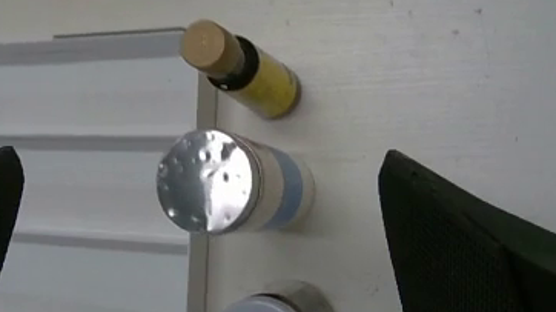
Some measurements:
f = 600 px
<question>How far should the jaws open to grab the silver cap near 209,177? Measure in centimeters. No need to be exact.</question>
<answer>It's about 6 cm across.</answer>
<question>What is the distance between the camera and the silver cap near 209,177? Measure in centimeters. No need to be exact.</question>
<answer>I'd say 32 cm.</answer>
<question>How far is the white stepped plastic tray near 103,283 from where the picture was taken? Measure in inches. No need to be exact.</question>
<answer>19 in.</answer>
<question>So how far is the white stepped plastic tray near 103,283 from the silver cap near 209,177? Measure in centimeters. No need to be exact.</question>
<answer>About 22 cm.</answer>
